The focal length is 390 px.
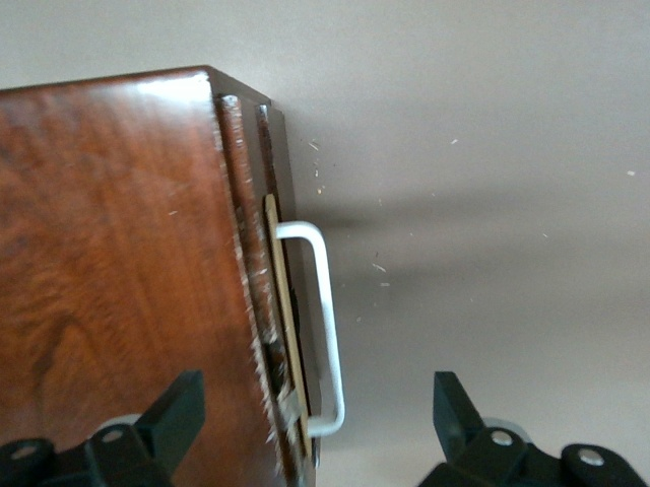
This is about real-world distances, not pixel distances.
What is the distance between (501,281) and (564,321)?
0.306ft

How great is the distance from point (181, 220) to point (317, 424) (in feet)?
0.64

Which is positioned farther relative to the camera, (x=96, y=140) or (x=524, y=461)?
(x=96, y=140)

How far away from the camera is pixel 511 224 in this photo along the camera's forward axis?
0.42 metres

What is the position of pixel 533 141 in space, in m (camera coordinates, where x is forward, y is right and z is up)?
(0.392, 0.206, 0.107)

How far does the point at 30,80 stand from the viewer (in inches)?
14.74

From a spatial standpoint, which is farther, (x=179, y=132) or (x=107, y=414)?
(x=107, y=414)

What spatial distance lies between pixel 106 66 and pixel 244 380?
0.33 m

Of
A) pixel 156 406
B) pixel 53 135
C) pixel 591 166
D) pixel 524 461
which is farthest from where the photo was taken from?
pixel 591 166

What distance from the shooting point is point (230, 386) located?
229 mm

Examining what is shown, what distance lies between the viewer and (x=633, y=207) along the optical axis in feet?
1.35

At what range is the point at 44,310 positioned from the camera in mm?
213

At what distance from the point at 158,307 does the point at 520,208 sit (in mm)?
362

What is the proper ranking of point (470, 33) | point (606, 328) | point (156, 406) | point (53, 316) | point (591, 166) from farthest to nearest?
point (606, 328) > point (591, 166) > point (470, 33) > point (53, 316) > point (156, 406)

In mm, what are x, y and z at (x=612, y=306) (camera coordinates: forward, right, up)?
(443, 324, -67)

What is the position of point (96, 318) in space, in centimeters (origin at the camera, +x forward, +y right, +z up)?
(21.5, -12.7, -3.9)

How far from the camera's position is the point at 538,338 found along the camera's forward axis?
455 millimetres

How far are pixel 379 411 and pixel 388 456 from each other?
0.07 meters

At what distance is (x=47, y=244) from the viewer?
203 mm

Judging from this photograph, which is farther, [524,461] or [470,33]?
[470,33]

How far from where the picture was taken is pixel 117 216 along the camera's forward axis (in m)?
0.20

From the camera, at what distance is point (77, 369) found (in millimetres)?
224

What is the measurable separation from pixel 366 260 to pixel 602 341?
298mm
